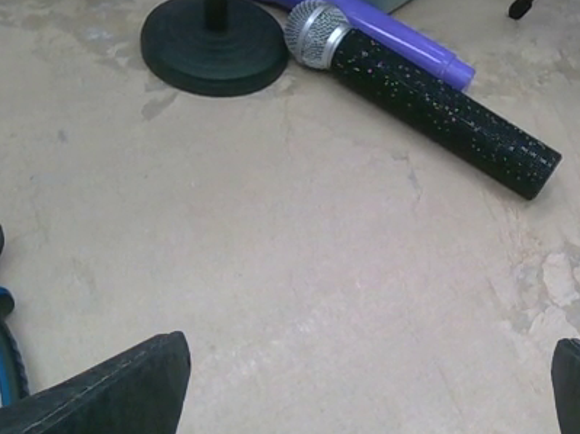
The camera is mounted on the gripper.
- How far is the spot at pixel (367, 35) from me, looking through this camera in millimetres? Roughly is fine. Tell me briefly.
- It's 486 millimeters away.
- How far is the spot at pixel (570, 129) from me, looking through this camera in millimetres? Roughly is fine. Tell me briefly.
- It's 500 millimeters away.
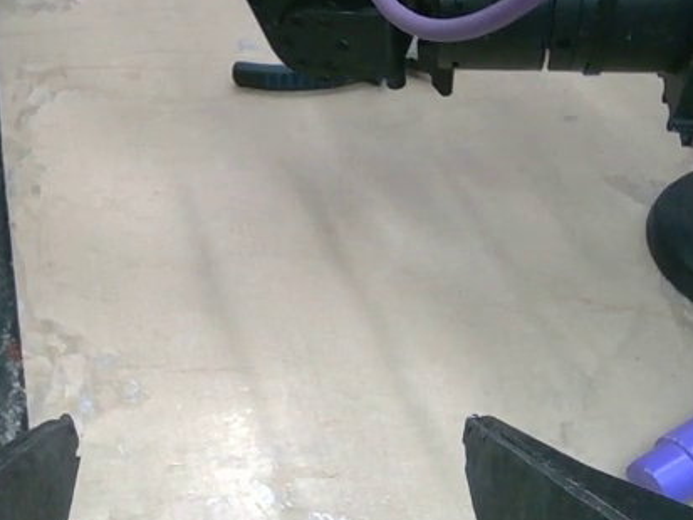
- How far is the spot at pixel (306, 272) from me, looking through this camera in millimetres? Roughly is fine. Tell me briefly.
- It's 417 millimeters away.
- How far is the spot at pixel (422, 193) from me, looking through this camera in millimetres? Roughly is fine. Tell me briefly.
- It's 457 millimeters away.
